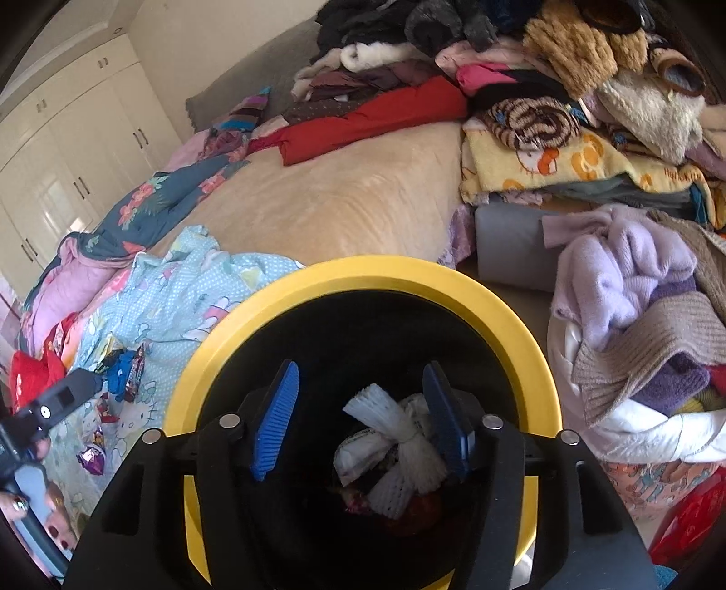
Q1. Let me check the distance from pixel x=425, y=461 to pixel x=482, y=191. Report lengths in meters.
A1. approximately 0.562 m

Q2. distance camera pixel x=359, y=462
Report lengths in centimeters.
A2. approximately 28.5 cm

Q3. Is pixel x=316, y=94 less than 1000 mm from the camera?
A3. yep

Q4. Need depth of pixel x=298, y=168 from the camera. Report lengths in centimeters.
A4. approximately 62.5 cm

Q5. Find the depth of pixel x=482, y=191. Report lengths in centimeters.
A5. approximately 56.5 cm

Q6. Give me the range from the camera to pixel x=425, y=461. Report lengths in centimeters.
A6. approximately 25.6 cm

